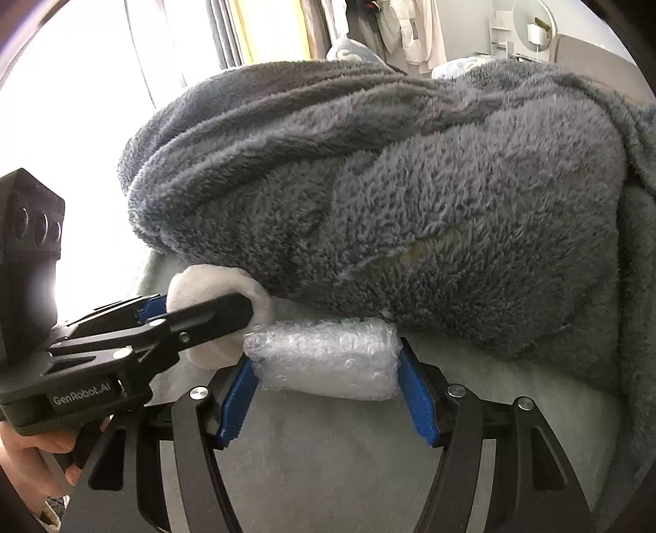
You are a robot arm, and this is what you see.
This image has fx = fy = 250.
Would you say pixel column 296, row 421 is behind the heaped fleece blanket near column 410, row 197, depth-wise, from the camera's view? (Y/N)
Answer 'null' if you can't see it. Y
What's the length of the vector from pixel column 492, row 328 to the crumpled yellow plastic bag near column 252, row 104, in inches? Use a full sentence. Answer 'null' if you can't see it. null
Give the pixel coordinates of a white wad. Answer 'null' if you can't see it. column 213, row 349
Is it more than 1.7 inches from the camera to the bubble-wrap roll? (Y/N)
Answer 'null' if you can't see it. Y
